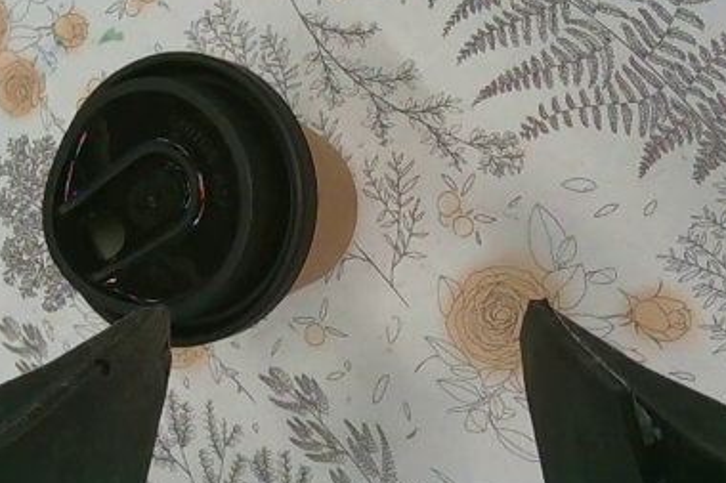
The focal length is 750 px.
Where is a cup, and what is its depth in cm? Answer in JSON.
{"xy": [195, 201], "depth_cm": 20.9}
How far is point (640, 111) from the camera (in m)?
0.272
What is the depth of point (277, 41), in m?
0.318
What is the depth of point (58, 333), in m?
0.352
